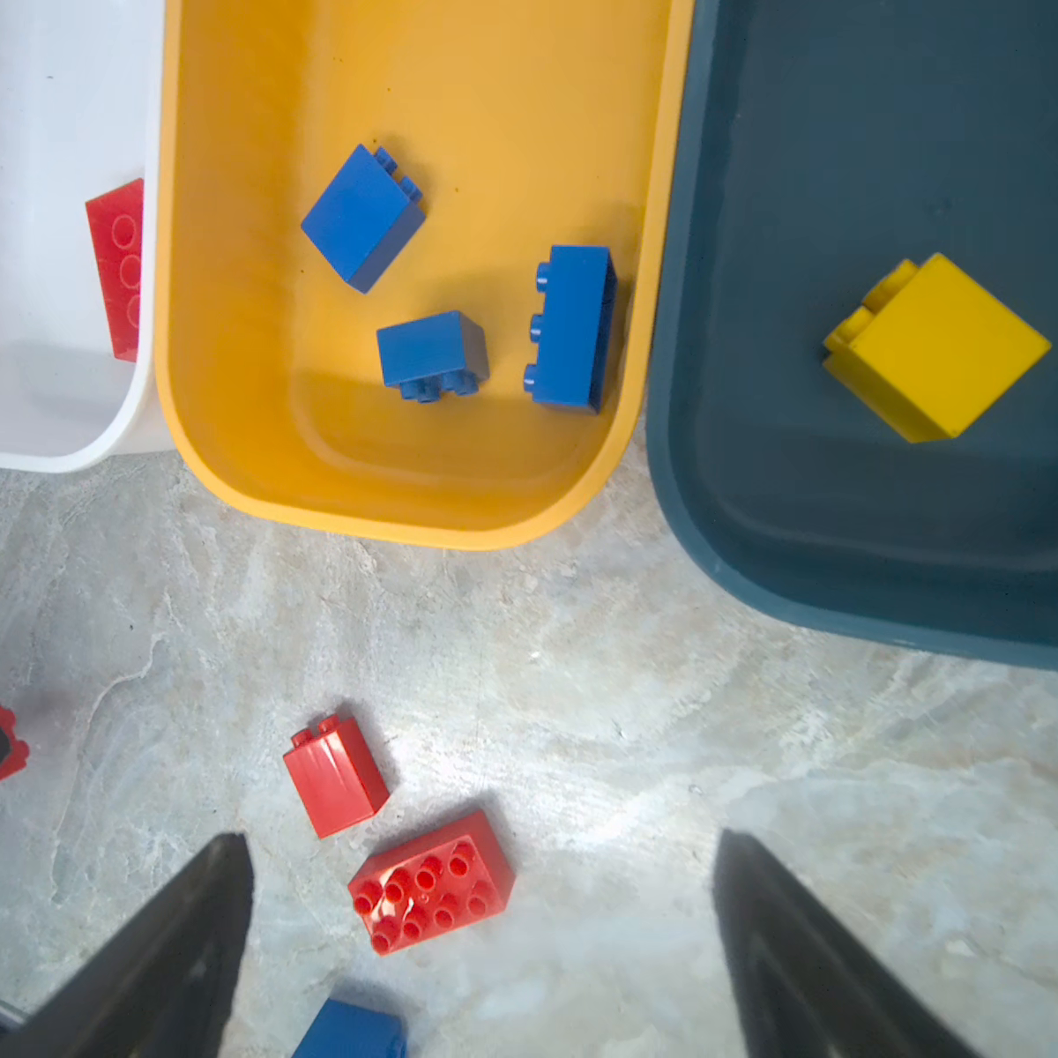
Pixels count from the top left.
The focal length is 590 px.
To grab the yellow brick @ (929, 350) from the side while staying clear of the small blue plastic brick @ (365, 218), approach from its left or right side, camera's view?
right

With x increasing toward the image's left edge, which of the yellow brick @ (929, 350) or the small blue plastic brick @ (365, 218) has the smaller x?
the yellow brick

